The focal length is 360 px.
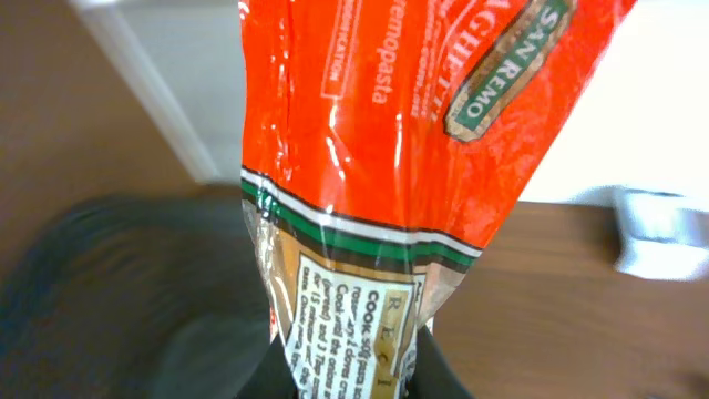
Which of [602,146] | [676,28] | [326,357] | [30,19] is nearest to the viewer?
[326,357]

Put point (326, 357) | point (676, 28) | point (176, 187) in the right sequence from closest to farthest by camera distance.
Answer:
point (326, 357), point (676, 28), point (176, 187)

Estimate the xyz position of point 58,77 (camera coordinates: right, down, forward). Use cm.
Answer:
(-40.1, -16.6, 47.9)

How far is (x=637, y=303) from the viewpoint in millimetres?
552

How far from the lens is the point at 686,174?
0.577 meters

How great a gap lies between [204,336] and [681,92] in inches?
29.11

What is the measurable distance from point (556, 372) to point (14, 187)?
74.9 centimetres

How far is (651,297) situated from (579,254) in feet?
0.372

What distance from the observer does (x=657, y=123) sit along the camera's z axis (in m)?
0.517

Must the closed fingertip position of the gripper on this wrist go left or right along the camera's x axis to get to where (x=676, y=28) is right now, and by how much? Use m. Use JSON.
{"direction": "right", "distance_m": 0.379}

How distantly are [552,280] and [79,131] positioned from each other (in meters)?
0.755

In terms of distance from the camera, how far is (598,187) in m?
0.629

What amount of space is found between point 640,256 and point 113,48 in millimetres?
869

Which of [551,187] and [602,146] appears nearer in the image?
[602,146]

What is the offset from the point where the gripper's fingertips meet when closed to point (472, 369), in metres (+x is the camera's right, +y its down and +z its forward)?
(0.167, 0.207, 0.414)

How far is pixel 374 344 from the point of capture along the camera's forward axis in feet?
0.204

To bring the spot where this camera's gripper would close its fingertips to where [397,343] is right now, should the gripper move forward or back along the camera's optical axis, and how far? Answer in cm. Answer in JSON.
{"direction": "back", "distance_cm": 3.2}

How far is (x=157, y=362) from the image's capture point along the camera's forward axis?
480mm

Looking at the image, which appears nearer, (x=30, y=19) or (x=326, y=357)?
(x=326, y=357)

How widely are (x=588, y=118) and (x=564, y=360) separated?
355mm

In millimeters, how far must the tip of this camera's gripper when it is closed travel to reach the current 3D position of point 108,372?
479

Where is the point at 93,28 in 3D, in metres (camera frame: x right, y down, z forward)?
(-0.393, -0.258, 0.533)

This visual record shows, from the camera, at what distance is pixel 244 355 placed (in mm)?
499

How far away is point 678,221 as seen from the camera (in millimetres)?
548

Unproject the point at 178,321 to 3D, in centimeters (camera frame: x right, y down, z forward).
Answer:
(-25.7, 17.6, 51.7)

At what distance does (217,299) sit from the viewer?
54.7cm
